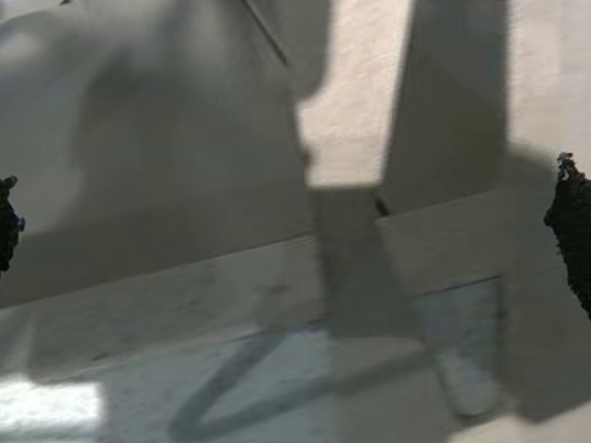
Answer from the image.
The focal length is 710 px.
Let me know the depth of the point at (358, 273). 0.177m
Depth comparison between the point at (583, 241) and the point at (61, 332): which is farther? the point at (61, 332)
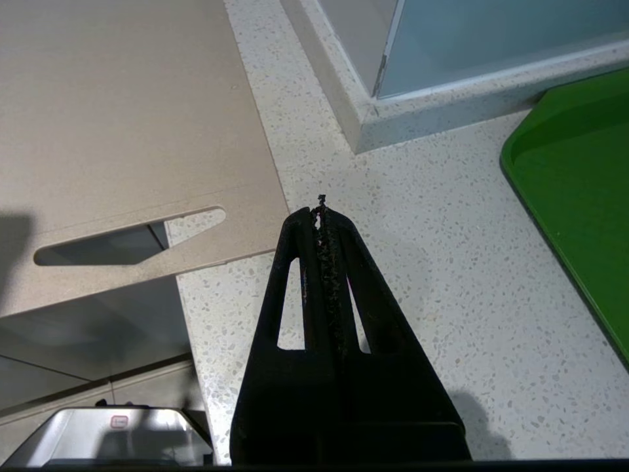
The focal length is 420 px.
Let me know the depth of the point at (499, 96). 0.368m
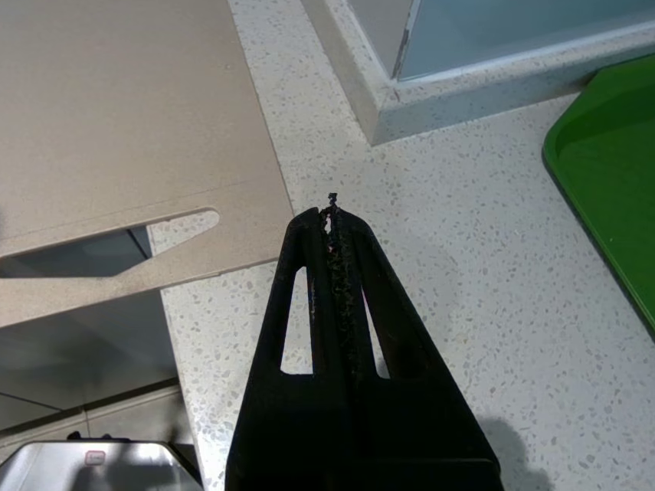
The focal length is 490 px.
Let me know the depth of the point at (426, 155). 0.359m
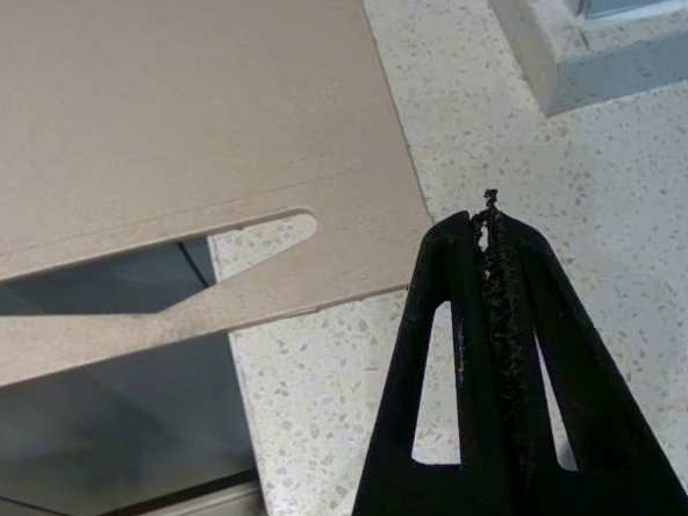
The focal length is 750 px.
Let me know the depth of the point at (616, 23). 0.323m
